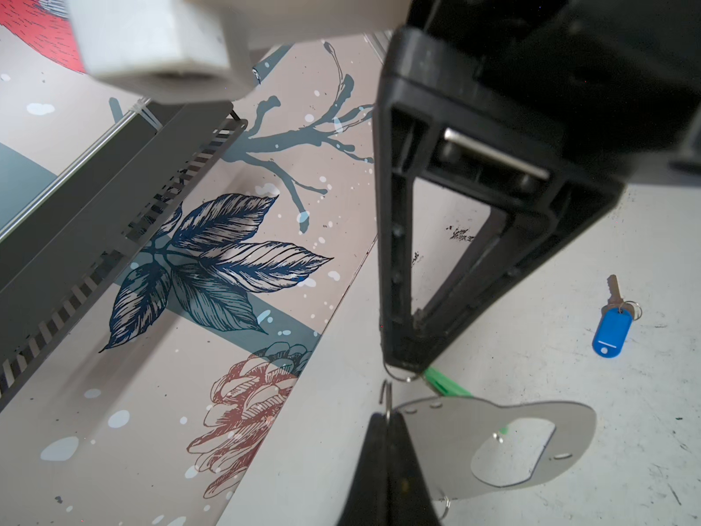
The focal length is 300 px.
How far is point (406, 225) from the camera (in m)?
0.079
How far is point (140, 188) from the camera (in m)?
0.309
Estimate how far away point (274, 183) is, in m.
0.562
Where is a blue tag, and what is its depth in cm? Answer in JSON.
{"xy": [615, 324], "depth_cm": 28.4}
